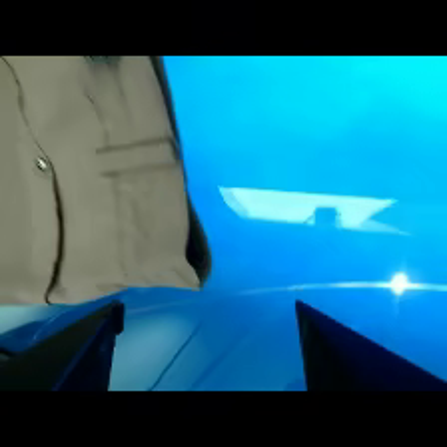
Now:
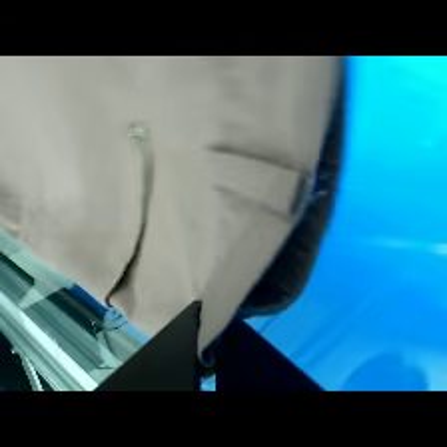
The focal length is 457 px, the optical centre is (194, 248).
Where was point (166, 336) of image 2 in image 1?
on the gripper
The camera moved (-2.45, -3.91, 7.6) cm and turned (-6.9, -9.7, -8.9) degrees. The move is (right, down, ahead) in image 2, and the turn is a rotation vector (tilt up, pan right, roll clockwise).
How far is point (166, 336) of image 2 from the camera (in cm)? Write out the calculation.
In image 1: it moves with the camera, so can't triangulate
Depth by eye ≈ 13.1 cm
